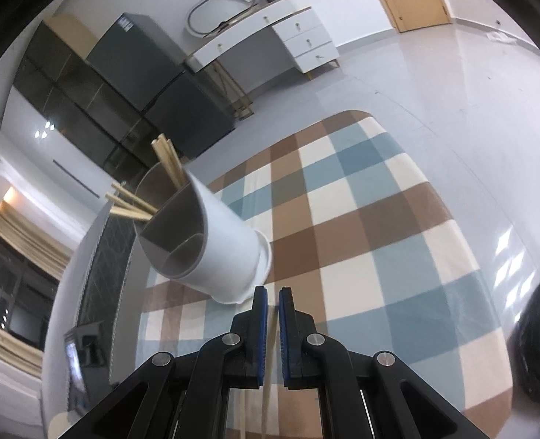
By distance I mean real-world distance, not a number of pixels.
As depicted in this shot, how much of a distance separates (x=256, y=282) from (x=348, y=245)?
4.73 inches

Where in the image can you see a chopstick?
(270,352)

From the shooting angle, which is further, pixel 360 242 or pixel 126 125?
pixel 126 125

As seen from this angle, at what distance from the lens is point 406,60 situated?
1056 millimetres

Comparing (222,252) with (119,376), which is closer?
(222,252)

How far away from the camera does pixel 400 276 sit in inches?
7.68

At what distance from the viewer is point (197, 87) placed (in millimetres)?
1397

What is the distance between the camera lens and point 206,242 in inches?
8.33

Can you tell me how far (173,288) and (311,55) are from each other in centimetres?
173.7

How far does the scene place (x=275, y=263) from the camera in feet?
0.96

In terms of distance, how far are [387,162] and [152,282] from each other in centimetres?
51.6

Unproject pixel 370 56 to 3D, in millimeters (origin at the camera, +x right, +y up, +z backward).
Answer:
(779, 1299, -1322)

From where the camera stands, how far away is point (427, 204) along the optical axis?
21.6 centimetres

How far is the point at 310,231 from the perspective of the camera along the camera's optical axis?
0.29 metres

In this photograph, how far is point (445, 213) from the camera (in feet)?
0.65

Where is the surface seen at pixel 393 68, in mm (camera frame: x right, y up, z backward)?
(785, 1000, -1073)

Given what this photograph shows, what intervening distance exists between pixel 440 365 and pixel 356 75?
161.6 cm

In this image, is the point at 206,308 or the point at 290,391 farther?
the point at 206,308
